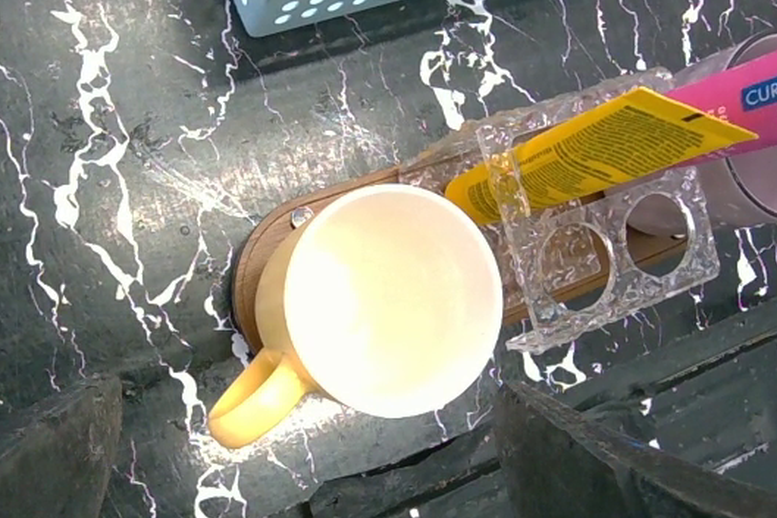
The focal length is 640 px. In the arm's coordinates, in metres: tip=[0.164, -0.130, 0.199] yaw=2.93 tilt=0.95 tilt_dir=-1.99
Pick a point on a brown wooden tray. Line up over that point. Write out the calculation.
Brown wooden tray: at (652, 248)
Going straight down, the gripper lands at: (235, 372)
Offset right in the image: about 0.249 m
Offset up in the image: about 0.066 m
Image right, in the arm's axes = (cos(yaw), sin(yaw)) = (cos(2.93), sin(2.93)) = (-0.978, 0.210)
Image up, in the arm's axes = (-sin(yaw), cos(yaw)) = (-0.210, -0.978)
Move = offset right * image right + offset up * image up = 0.249 * (-0.978, 0.210) + 0.066 * (-0.210, -0.978) = (-0.257, -0.012) m
New position = tip + move = (0.164, -0.130) + (-0.257, -0.012) = (-0.093, -0.142) m
Distance to move = sqrt((-0.257)^2 + (-0.012)^2) = 0.257 m
Already lined up (within 0.02 m)? 0.257 >= 0.02, so no
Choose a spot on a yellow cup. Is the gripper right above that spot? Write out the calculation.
Yellow cup: at (379, 289)
Going straight down, the gripper lands at: (235, 372)
Offset right in the image: about 0.045 m
Offset up in the image: about 0.030 m
Image right, in the arm's axes = (cos(yaw), sin(yaw)) = (cos(2.93), sin(2.93)) = (-0.978, 0.210)
Image up, in the arm's axes = (-sin(yaw), cos(yaw)) = (-0.210, -0.978)
Move = offset right * image right + offset up * image up = 0.045 * (-0.978, 0.210) + 0.030 * (-0.210, -0.978) = (-0.050, -0.020) m
New position = tip + move = (0.164, -0.130) + (-0.050, -0.020) = (0.114, -0.150) m
Distance to move = sqrt((-0.050)^2 + (-0.020)^2) = 0.054 m
Lined up (within 0.02 m)? 0.054 >= 0.02, so no
